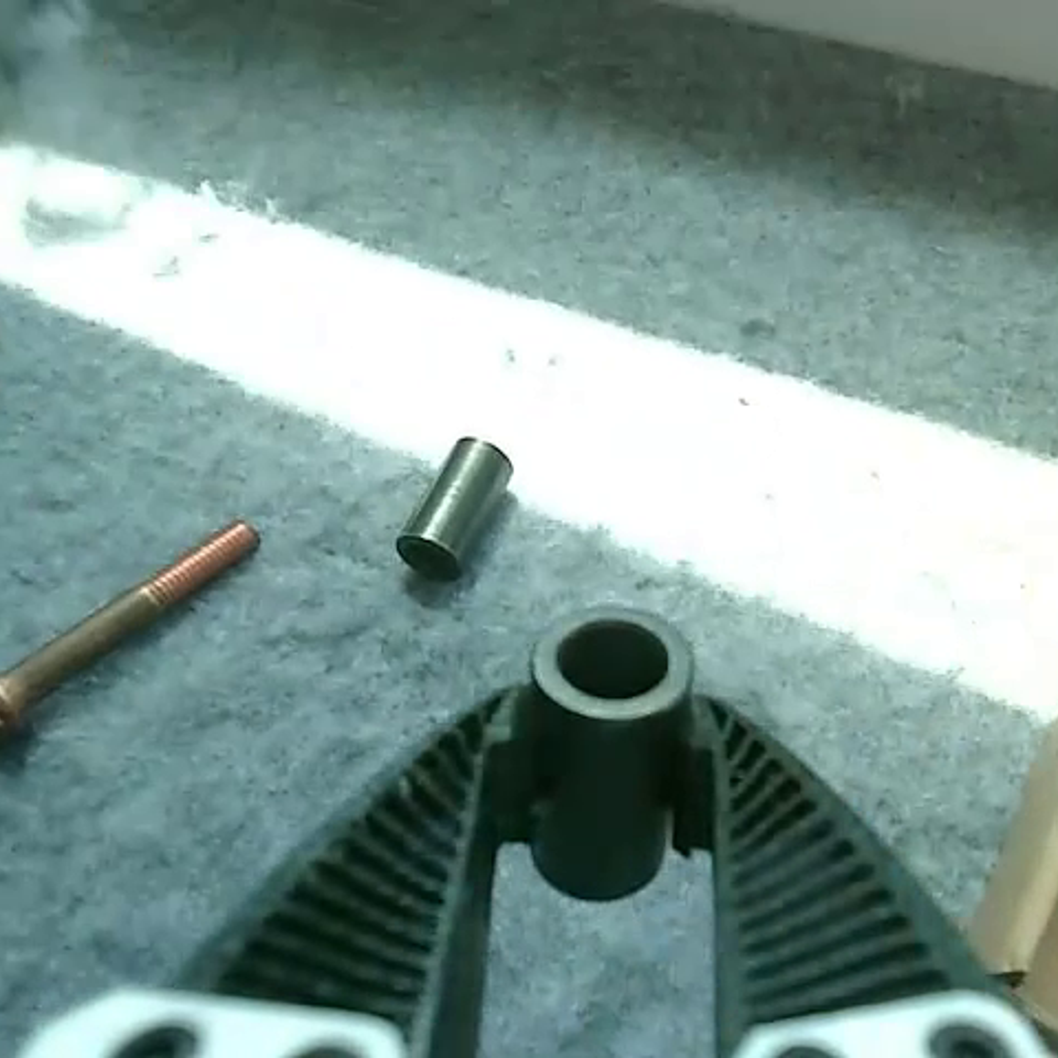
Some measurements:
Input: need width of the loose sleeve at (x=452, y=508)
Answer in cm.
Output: 1.6 cm
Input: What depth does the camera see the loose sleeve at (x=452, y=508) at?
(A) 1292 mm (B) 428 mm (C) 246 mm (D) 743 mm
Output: C
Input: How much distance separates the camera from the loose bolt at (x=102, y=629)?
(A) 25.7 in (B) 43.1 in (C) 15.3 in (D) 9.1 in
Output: D
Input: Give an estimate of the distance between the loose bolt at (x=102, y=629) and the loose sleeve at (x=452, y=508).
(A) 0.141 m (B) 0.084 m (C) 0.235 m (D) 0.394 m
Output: B
